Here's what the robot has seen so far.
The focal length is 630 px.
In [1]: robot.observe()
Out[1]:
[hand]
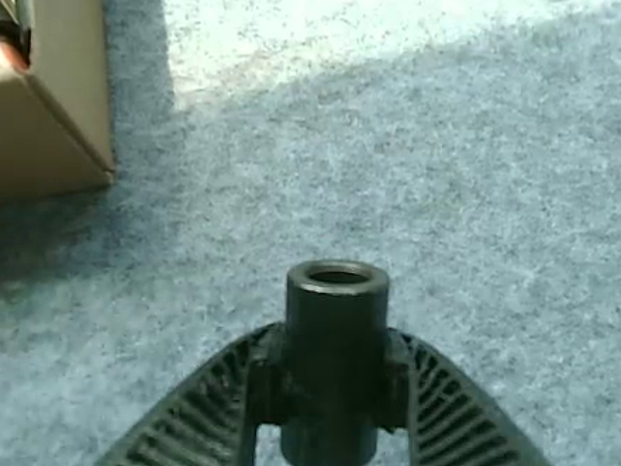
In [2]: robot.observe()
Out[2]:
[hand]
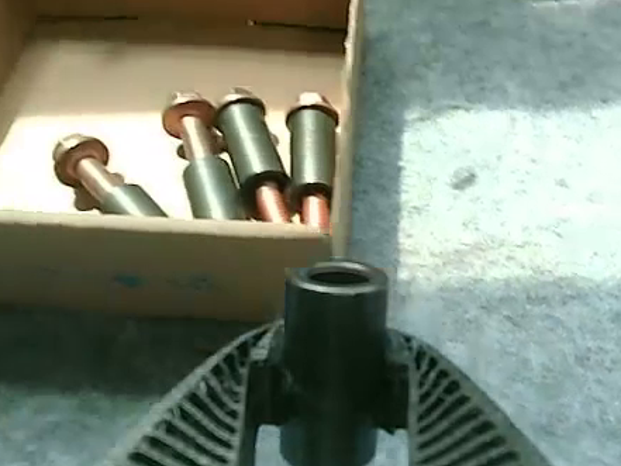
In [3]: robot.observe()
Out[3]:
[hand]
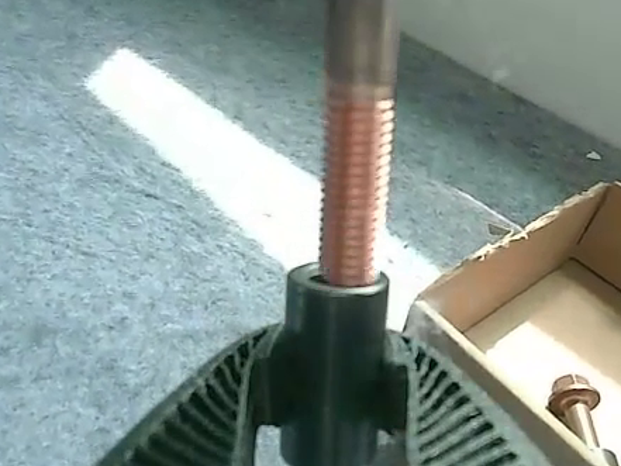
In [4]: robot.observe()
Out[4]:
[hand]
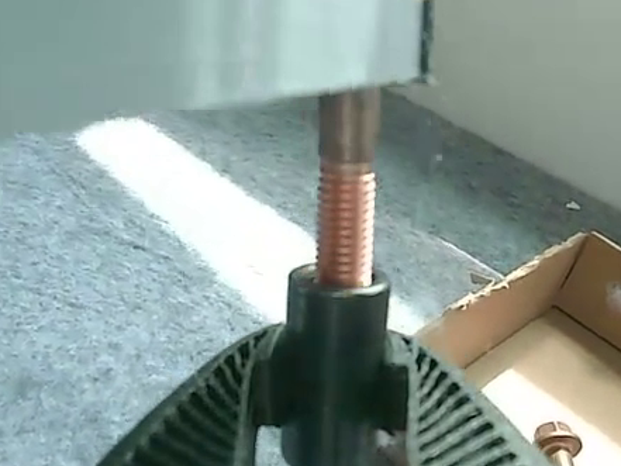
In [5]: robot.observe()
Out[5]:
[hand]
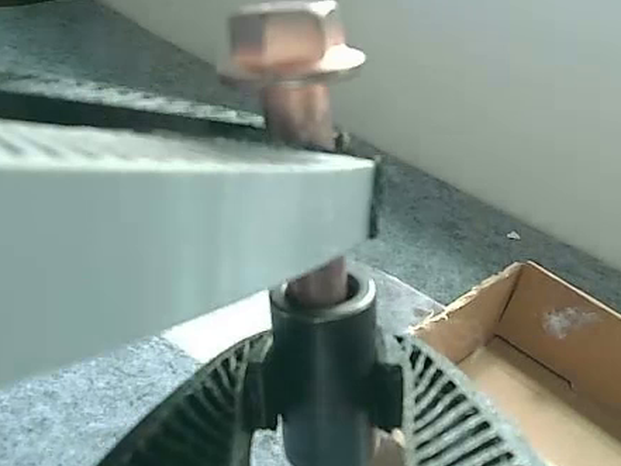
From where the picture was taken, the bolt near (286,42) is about 0.085 m away.
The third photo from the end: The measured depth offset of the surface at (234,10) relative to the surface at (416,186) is 0.152 m.
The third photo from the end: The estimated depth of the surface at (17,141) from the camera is 0.347 m.
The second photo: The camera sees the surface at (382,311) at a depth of 0.109 m.
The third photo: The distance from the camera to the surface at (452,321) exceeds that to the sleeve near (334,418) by 0.159 m.
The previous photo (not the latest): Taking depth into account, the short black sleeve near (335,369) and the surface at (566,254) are 0.243 m apart.
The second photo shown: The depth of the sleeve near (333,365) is 0.107 m.
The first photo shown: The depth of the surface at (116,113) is 0.197 m.
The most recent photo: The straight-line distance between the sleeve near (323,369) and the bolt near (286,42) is 0.054 m.
